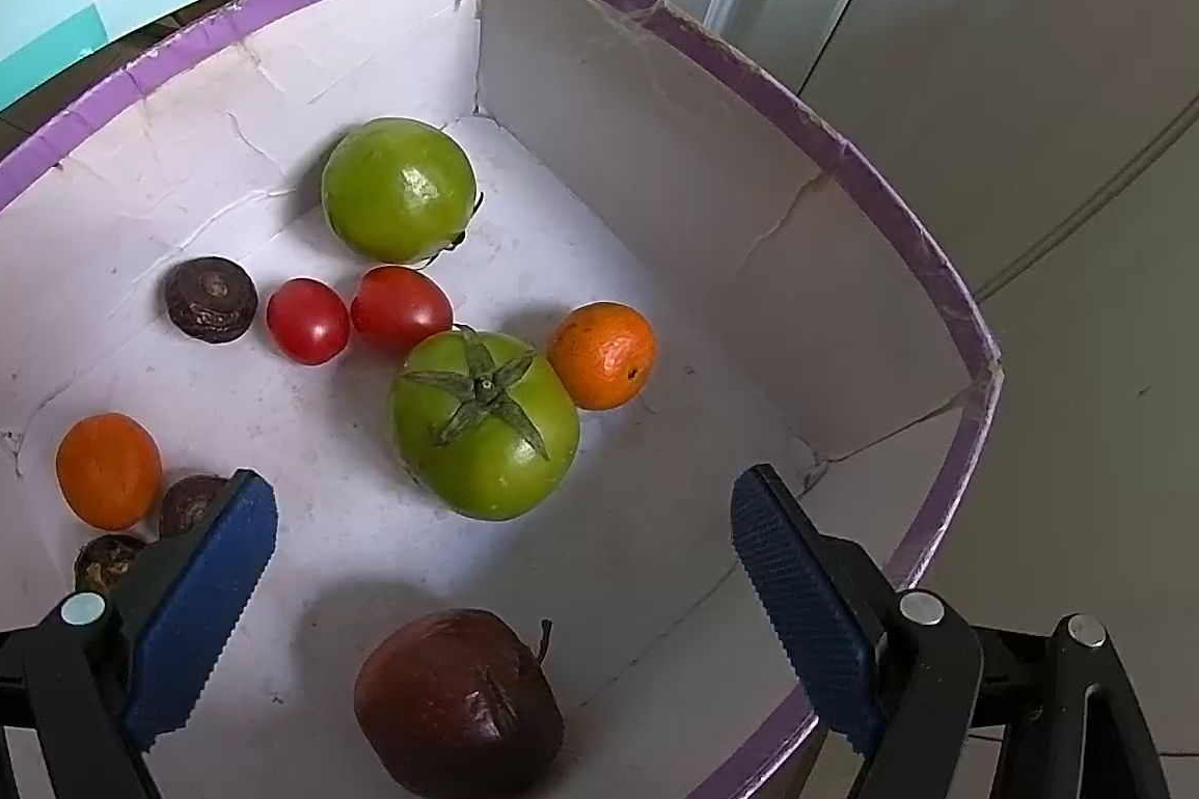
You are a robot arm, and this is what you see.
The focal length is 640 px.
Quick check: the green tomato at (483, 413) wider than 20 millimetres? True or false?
true
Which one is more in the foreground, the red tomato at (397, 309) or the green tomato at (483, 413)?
the green tomato
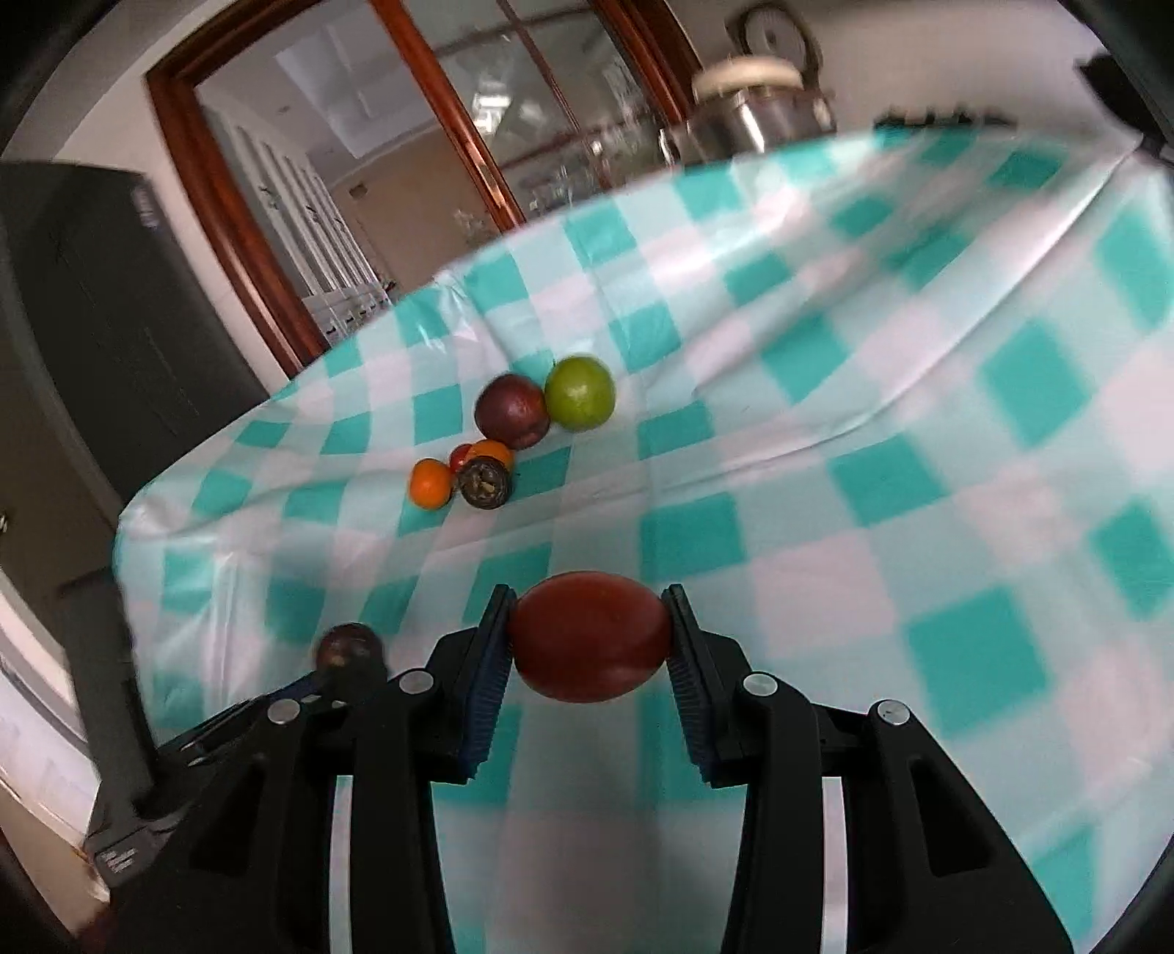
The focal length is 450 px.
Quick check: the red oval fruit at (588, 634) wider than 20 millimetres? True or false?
true
